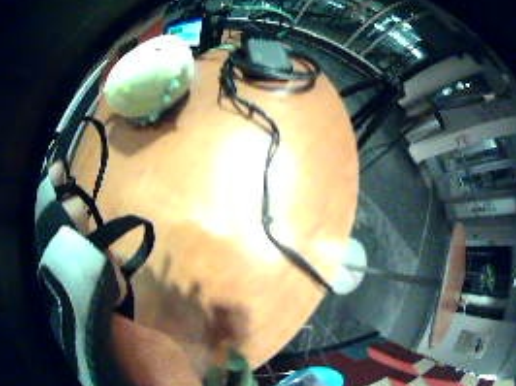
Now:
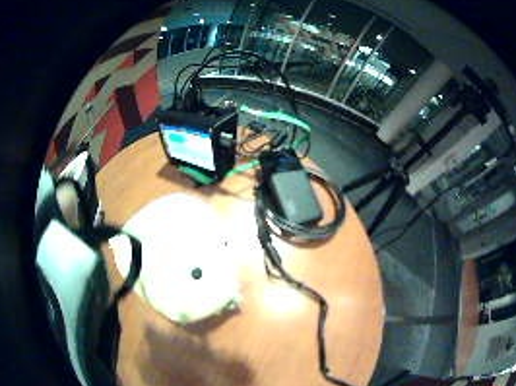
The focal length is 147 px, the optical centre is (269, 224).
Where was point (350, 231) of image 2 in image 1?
[322, 94]
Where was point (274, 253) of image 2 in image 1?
[230, 83]
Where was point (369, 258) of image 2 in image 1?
[344, 127]
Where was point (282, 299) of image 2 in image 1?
[230, 121]
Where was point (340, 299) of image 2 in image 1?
[301, 141]
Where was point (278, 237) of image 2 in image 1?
[241, 82]
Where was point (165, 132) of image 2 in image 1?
moved
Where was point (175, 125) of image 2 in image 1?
moved
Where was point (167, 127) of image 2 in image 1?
moved
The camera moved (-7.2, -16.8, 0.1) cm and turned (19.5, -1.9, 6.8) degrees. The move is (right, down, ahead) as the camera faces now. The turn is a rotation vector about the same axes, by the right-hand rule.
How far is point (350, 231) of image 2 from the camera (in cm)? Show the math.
Match in image 1: (322, 94)
Lens distortion: too large to triangulate
Estimated depth ≈ 25.4 cm
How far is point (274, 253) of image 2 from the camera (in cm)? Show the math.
Match in image 1: (230, 83)
Lens distortion: too large to triangulate
Estimated depth ≈ 20.5 cm
